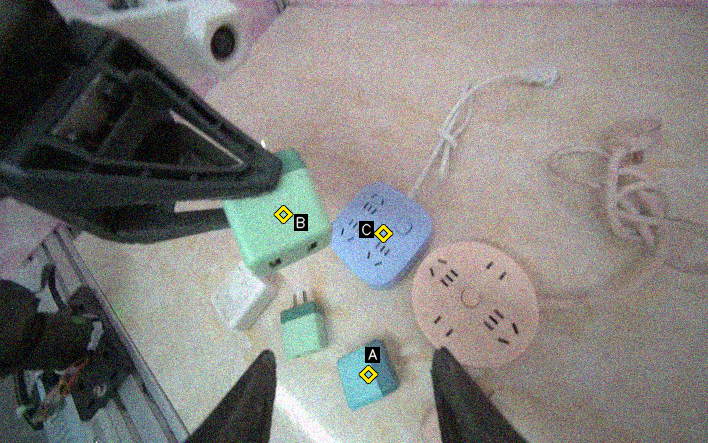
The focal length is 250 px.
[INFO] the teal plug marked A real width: 5 centimeters.
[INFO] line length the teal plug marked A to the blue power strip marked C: 12 centimeters.
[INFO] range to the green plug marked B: 11 centimeters.
